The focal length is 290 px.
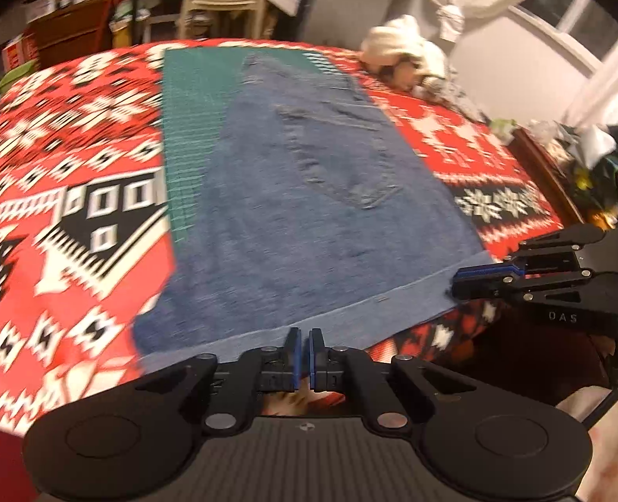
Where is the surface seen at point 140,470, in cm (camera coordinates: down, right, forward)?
(4.1, -3.2, 3.6)

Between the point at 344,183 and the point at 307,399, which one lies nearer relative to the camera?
the point at 307,399

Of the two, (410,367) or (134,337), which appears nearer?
(410,367)

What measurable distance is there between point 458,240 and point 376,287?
0.391 feet

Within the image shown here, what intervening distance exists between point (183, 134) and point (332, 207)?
0.169 meters

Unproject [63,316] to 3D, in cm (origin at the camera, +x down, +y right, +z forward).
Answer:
(4.1, -16.7, 14.1)

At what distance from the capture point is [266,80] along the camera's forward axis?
0.913 feet

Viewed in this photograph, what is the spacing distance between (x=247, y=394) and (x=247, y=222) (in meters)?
0.154

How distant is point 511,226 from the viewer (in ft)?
1.107

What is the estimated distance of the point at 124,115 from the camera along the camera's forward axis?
0.257m

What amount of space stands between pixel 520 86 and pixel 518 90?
2.6 cm

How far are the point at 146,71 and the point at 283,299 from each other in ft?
1.300

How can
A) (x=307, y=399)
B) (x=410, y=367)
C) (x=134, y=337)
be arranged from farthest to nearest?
1. (x=307, y=399)
2. (x=134, y=337)
3. (x=410, y=367)

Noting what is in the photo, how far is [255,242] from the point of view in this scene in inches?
7.97

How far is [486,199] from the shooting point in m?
0.353

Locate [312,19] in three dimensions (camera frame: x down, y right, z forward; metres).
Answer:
(-1.355, 0.022, 1.296)

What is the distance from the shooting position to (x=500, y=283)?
179 millimetres

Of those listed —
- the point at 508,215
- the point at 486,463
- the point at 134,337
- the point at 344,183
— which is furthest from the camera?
the point at 508,215

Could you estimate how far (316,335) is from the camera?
133 mm

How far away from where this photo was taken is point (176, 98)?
29.0cm

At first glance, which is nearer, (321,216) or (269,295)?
(269,295)

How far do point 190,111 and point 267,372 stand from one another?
29.8cm

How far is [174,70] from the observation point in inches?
12.94
